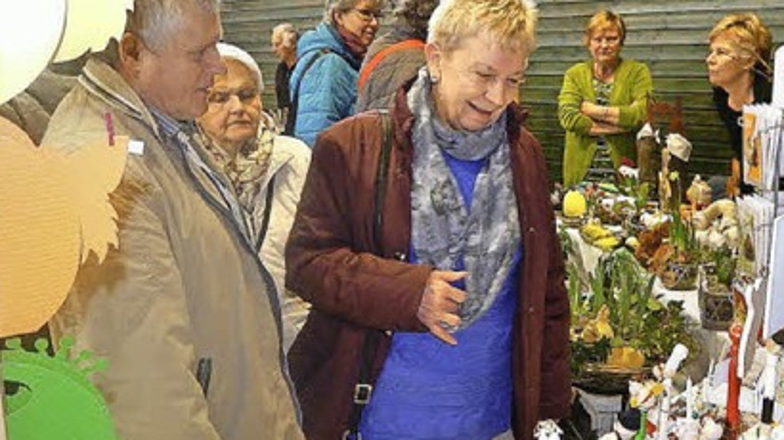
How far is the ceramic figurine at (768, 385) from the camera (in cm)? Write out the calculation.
Endpoints: (773, 345), (765, 424)
Physical size ≈ 13.9 cm
Apparent size = √((773 − 765)² + (424 − 345)²) = 79 px
Focal length ≈ 890 px
Depth = focal length × physical size / apparent size = 890 × 13.9 / 79 = 156.6 cm
